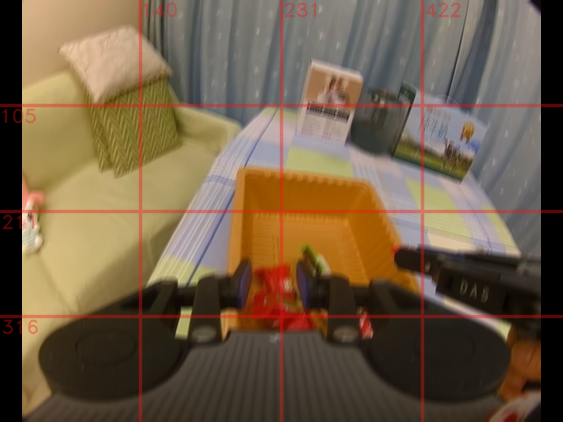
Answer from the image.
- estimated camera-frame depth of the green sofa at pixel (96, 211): 71.6 centimetres.
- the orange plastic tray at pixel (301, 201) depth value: 37.2 centimetres.
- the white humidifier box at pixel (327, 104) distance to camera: 55.4 centimetres.
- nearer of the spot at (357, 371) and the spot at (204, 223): The spot at (357, 371).
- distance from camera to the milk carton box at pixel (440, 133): 53.2 centimetres.
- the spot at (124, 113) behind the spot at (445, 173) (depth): 21.8 centimetres.
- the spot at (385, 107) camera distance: 53.0 centimetres.
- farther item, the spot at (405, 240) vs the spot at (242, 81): The spot at (242, 81).
